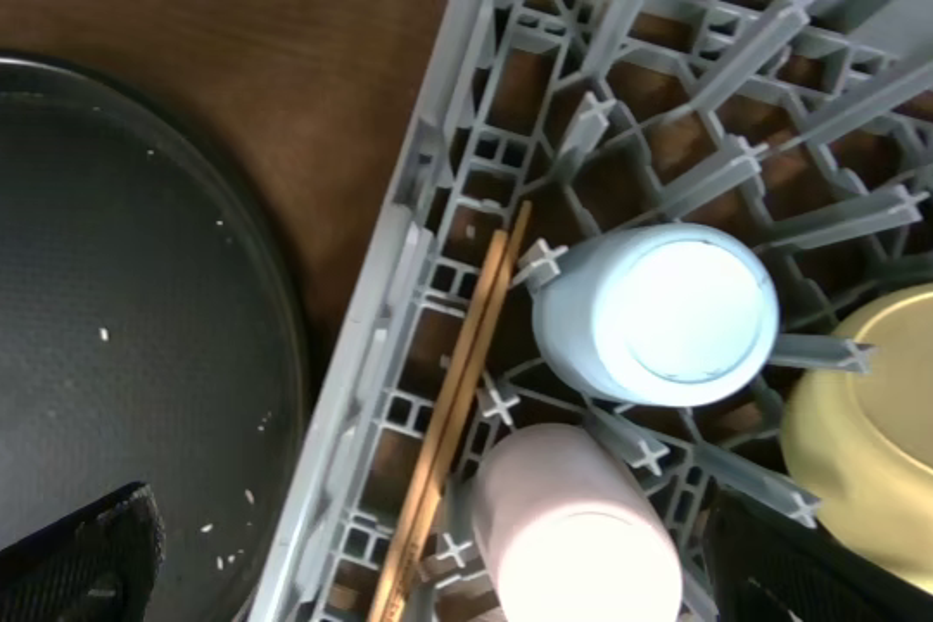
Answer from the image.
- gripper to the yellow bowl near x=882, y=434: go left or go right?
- Horizontally, the yellow bowl is offset from the gripper to the right.
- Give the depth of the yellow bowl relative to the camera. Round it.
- The estimated depth of the yellow bowl from the camera is 7 in.
